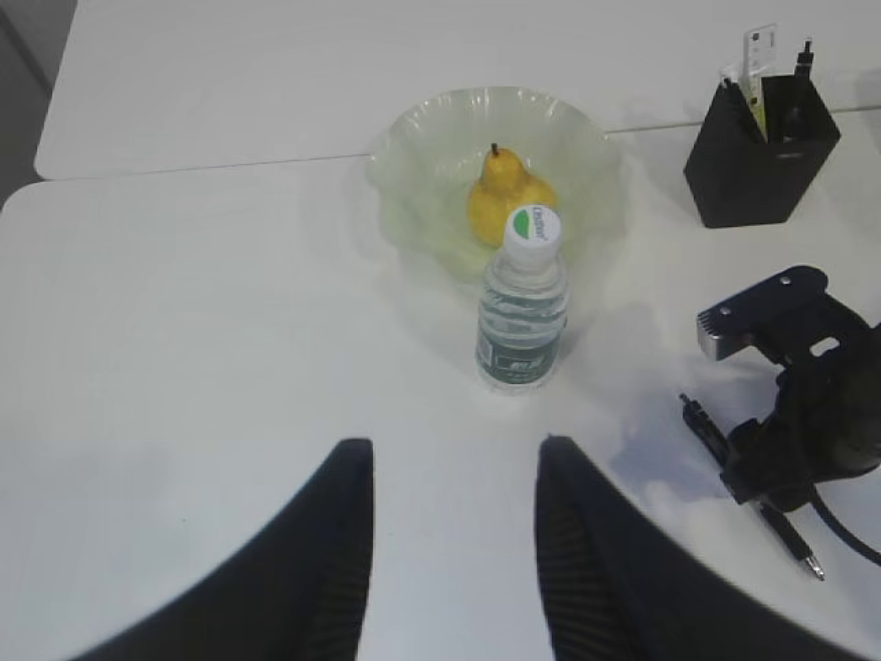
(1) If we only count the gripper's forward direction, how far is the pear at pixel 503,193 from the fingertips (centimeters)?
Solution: The pear at pixel 503,193 is 43.3 cm ahead.
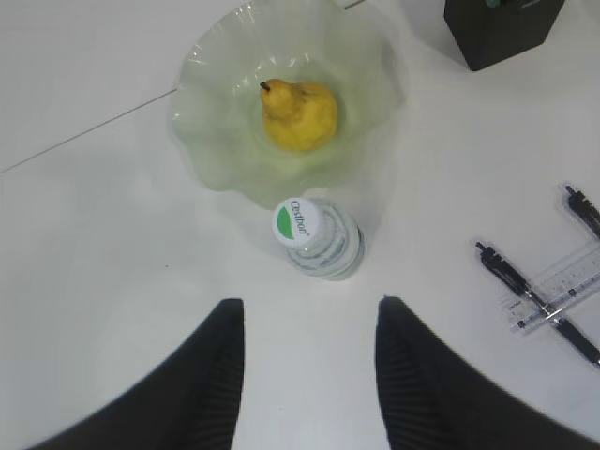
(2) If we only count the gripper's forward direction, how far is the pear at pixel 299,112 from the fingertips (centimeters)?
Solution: The pear at pixel 299,112 is 32.0 cm ahead.
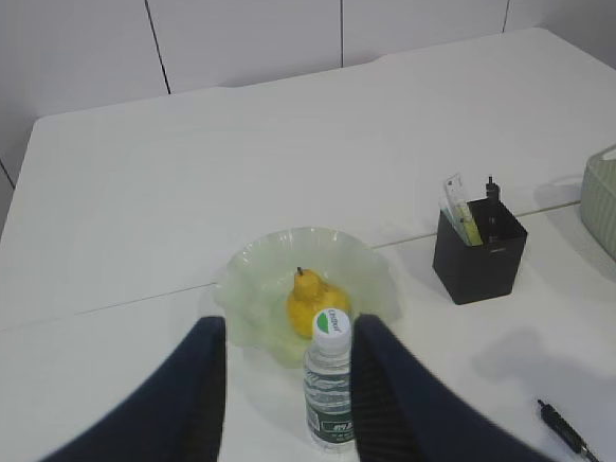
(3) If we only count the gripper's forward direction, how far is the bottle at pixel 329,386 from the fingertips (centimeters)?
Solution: The bottle at pixel 329,386 is 26.8 cm ahead.
